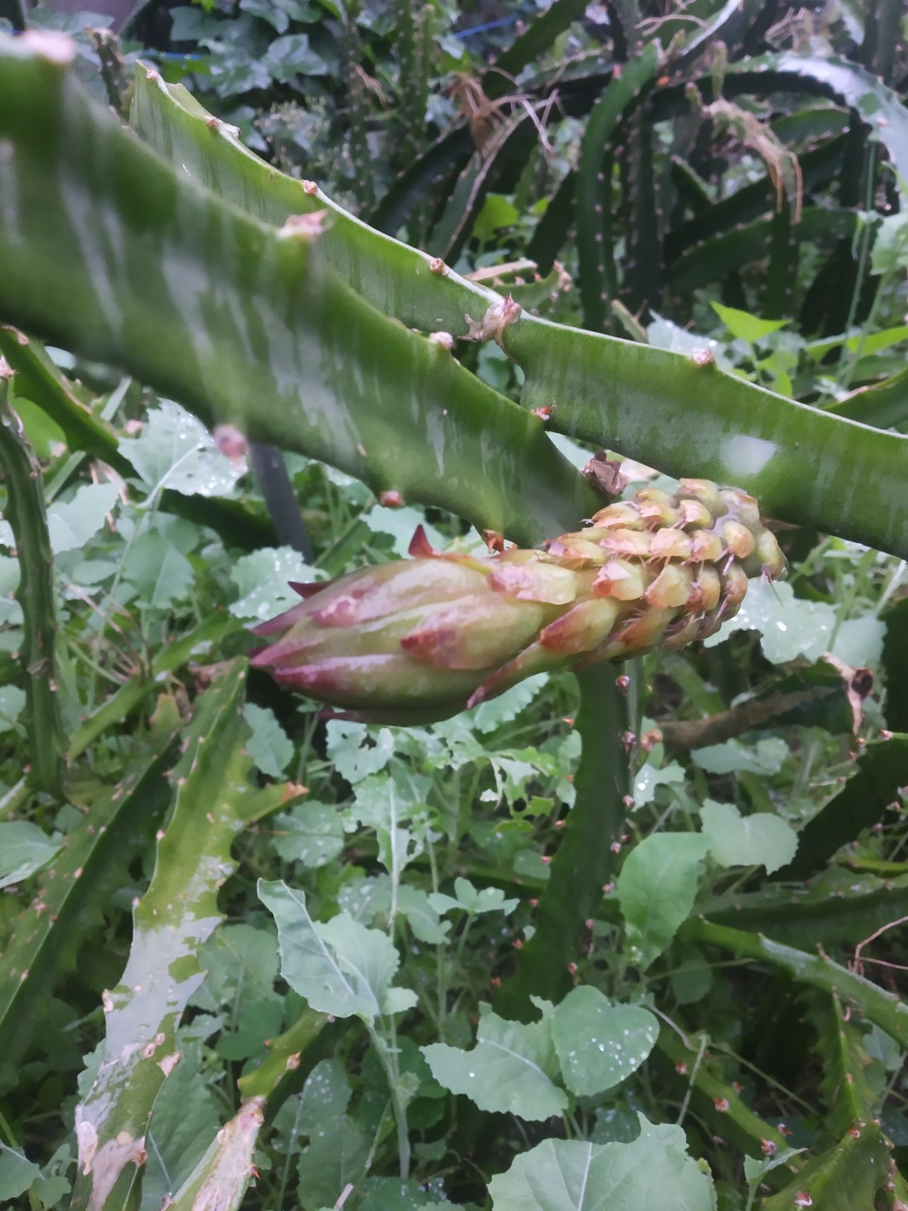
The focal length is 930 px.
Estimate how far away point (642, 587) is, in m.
0.241
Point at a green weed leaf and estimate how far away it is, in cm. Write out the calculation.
Location: (802, 628)
Opposite edges: (737, 614), (880, 645)
Apparent size = √((880 - 737)² + (645 - 614)²) = 146 px
True size ≈ 7.0 cm
Distance = focal length · true size / apparent size = 930 · 7.0 / 146 = 44.6 cm
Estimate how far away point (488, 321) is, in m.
0.287
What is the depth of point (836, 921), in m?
0.405
